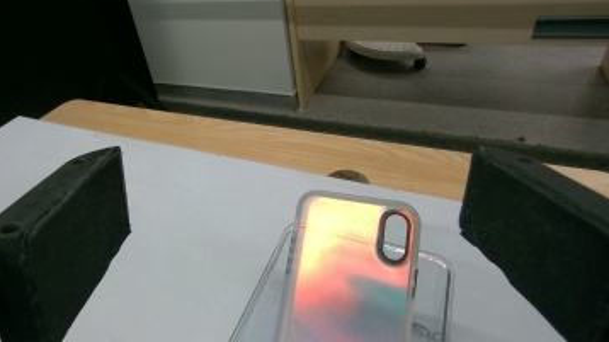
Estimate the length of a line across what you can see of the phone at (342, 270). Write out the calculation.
Real size ≈ 7.1 cm
Opposite edges: (288, 265), (415, 277)
Size in the image = √((415 - 288)² + (277 - 265)²) = 128 px
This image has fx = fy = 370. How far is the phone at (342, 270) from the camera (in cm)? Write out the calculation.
Distance from the camera = focal length × real size / size in the image = 370 × 7.1 / 128 = 20.5 cm
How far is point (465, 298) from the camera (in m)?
0.257
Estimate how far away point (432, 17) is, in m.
1.213
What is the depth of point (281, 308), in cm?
21.3
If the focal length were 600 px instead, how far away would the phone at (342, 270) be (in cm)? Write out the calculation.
Distance from the camera = focal length × real size / size in the image = 600 × 7.1 / 128 = 33.3 cm
